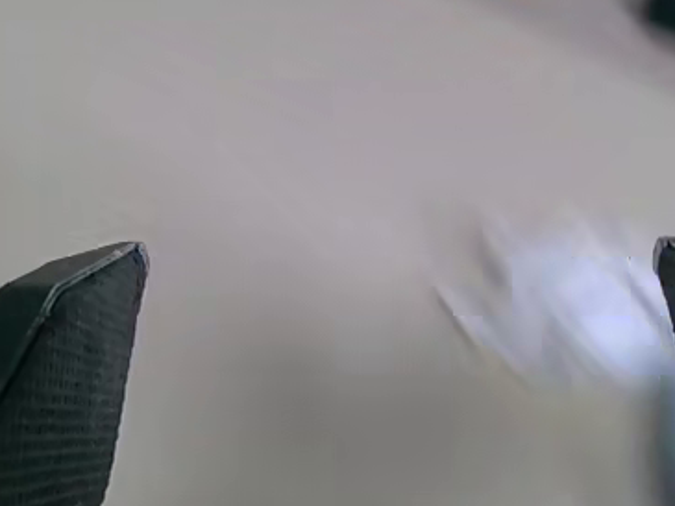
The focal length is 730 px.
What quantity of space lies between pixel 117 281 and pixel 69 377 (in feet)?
0.06

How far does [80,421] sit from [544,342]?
0.668 feet

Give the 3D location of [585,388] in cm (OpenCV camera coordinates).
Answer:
(8.3, 4.5, 24.4)

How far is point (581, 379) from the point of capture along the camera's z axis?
246 mm

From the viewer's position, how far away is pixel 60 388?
0.07 metres

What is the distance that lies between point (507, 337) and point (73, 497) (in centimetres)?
19.8

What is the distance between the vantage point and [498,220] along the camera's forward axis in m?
0.29

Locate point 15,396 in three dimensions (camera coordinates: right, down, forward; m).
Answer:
(-0.028, 0.013, 0.064)

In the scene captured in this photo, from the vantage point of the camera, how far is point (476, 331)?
9.96 inches

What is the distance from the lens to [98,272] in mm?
86

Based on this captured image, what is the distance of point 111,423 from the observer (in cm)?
8.7

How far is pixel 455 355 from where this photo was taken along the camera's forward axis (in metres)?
0.24

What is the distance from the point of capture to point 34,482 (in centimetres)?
6.7

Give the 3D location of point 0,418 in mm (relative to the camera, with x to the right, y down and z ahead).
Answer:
(-29, 14, 62)

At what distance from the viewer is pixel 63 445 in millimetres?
73
